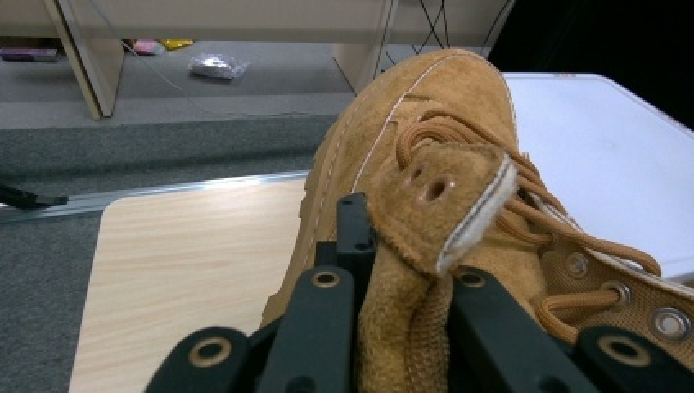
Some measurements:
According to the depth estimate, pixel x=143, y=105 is 1.56 m from the camera.
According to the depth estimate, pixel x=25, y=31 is 1.22 m from the camera.
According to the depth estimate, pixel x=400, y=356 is 0.07 m from the camera.
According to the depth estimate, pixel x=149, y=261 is 0.36 m from the camera.
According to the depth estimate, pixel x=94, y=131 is 1.39 m from the camera.
